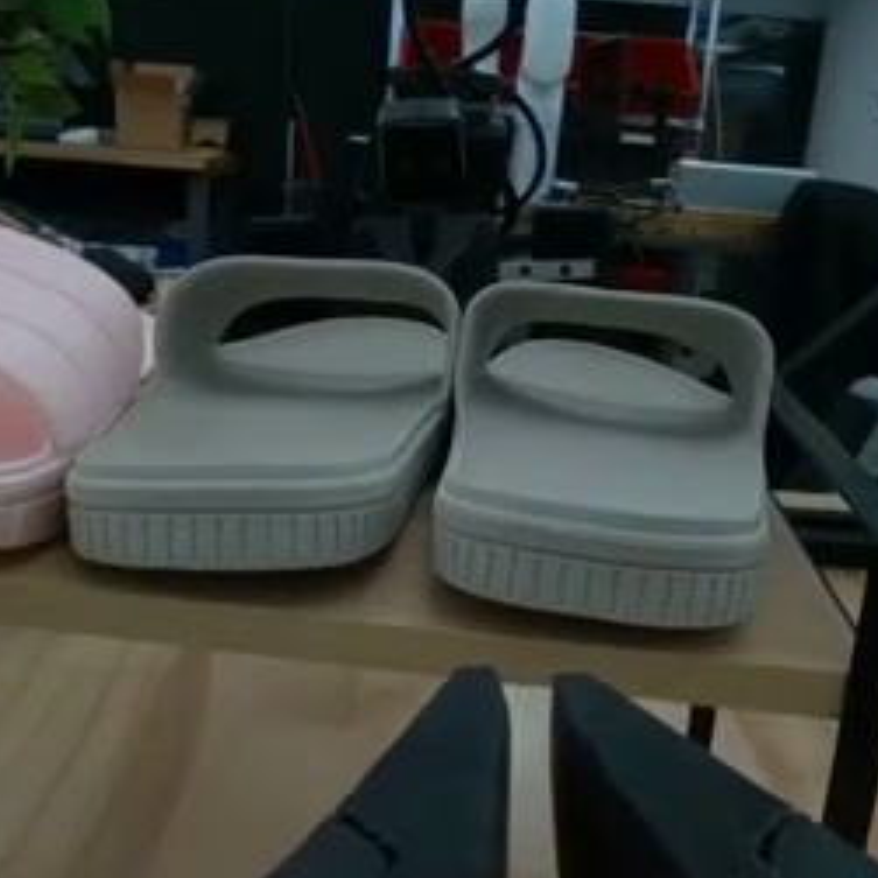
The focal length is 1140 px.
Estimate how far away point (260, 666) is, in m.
0.57
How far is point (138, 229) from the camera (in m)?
4.93
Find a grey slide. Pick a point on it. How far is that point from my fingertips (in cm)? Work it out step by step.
Where the fingertips would meet: pixel (532, 736), depth ≈ 11.0 cm
Grey slide: pixel (603, 498), depth ≈ 26.1 cm
Ahead = object depth - fingertip depth = 26.1 - 11.0 = 15.1 cm
Right of the fingertips ≈ 3.0 cm
Down from the fingertips ≈ -2.8 cm
Total distance = √(ahead² + right² + down²) = √(15.1² + 3.0² + (-2.8)²) = 15.6 cm
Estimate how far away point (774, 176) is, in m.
2.38
